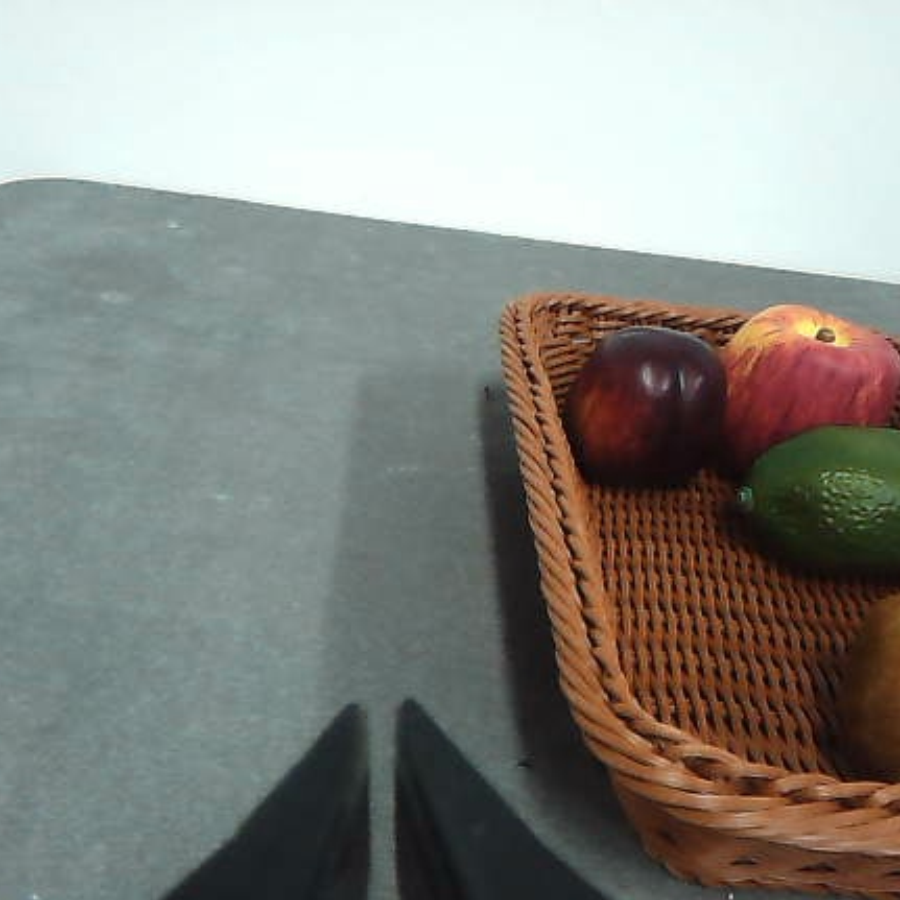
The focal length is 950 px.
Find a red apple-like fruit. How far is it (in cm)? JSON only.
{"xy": [807, 376], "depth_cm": 36.6}
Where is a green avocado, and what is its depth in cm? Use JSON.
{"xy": [863, 500], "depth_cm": 32.7}
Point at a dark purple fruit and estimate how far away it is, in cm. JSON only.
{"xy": [644, 404], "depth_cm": 36.6}
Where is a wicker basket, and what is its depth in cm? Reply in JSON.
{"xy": [577, 606], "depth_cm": 24.0}
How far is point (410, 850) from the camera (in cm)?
10.6
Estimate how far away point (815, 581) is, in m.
0.35
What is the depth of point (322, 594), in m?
0.33
